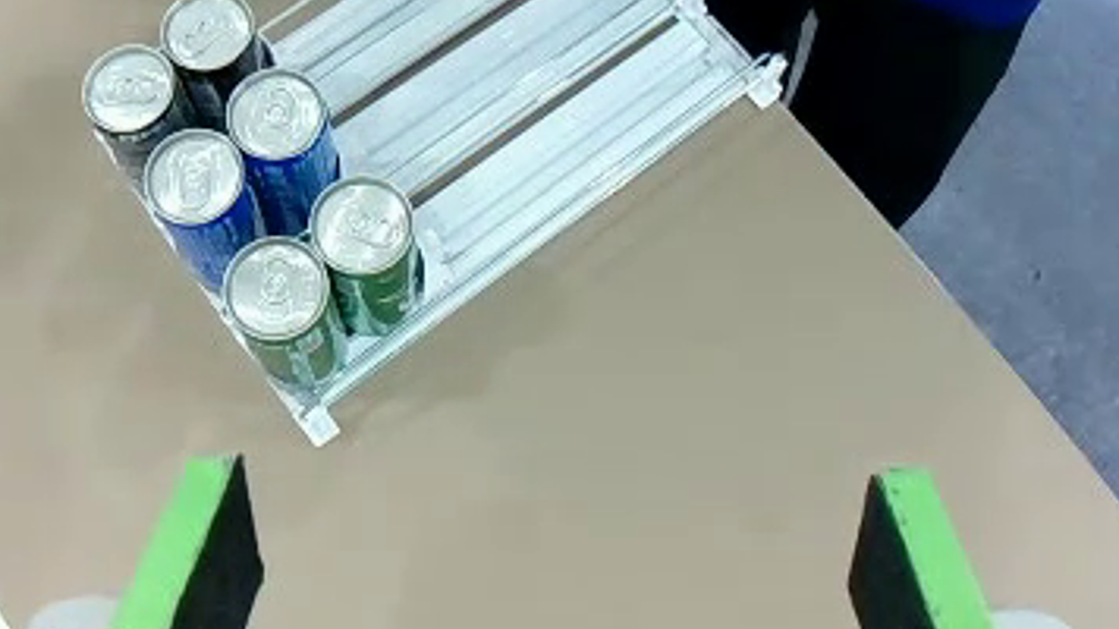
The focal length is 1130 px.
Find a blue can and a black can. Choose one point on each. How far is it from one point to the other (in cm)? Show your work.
Blue can: pixel (199, 196), depth ≈ 54.5 cm
Black can: pixel (212, 45), depth ≈ 59.3 cm
Gap in the image plane ≈ 8.1 cm
Depth gap = 59.3 - 54.5 = 4.8 cm
Distance = √(gap in the image plane² + depth gap²) = √(8.1² + 4.8²) = 9.4 cm
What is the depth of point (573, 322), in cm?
68.1
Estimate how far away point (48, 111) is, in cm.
70.6
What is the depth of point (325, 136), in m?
0.58
